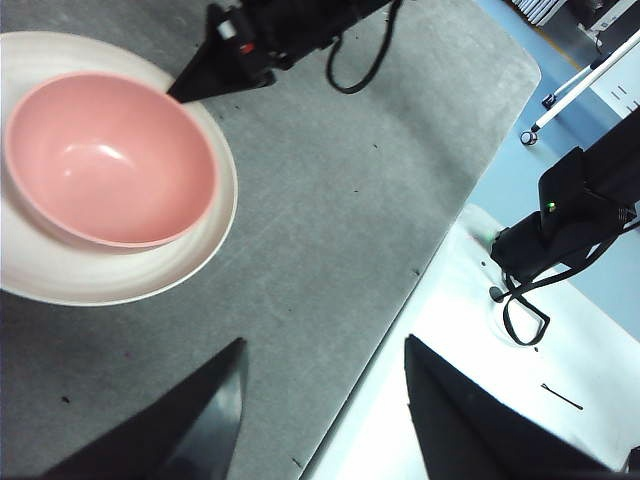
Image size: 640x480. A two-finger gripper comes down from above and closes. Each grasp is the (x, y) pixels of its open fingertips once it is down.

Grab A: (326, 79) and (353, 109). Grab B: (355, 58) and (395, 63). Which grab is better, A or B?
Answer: B

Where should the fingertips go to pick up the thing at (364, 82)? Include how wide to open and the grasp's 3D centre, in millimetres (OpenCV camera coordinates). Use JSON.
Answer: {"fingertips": [[356, 48], [384, 77]], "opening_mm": 48, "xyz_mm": [50, -209, 535]}

